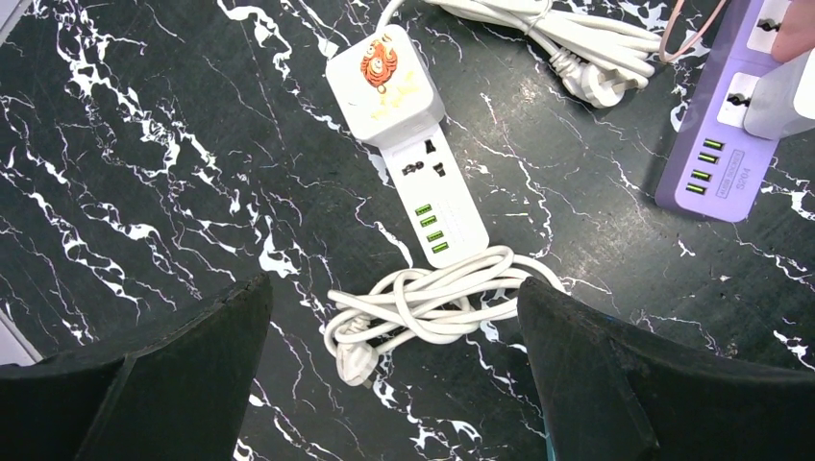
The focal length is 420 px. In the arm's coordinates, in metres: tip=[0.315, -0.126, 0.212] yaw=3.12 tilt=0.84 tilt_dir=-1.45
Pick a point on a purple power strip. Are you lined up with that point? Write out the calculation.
Purple power strip: pixel (720, 157)
Going straight down, the gripper lands at: (429, 247)
Error right in the picture ≈ 0.196 m
Error up in the picture ≈ 0.063 m
Picture right, in the arm's axes = (cos(yaw), sin(yaw)) = (cos(3.12), sin(3.12)) = (-1.000, 0.022)
Picture up, in the arm's axes = (-sin(yaw), cos(yaw)) = (-0.022, -1.000)
Move = error right * picture right + error up * picture up = 0.196 * (-1.000, 0.022) + 0.063 * (-0.022, -1.000) = (-0.197, -0.059) m
Target = tip + move = (0.315, -0.126) + (-0.197, -0.059) = (0.118, -0.185) m
Distance to move = sqrt((-0.197)^2 + (-0.059)^2) = 0.206 m
Lined up (within 0.02 m)? 0.206 >= 0.02, so no
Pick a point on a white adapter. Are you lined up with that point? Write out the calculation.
White adapter: pixel (385, 93)
Going straight down, the gripper lands at: (429, 247)
Error right in the picture ≈ -0.022 m
Error up in the picture ≈ 0.098 m
Picture right, in the arm's axes = (cos(yaw), sin(yaw)) = (cos(3.12), sin(3.12)) = (-1.000, 0.022)
Picture up, in the arm's axes = (-sin(yaw), cos(yaw)) = (-0.022, -1.000)
Move = error right * picture right + error up * picture up = -0.022 * (-1.000, 0.022) + 0.098 * (-0.022, -1.000) = (0.020, -0.098) m
Target = tip + move = (0.315, -0.126) + (0.020, -0.098) = (0.335, -0.224) m
Distance to move = sqrt(0.020^2 + (-0.098)^2) = 0.100 m
Lined up (within 0.02 m)? 0.100 >= 0.02, so no
